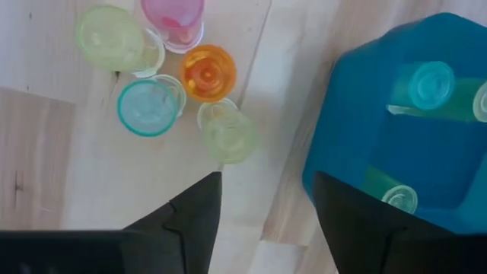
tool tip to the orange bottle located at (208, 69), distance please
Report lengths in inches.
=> 2.1 in
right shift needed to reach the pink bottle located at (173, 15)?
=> No
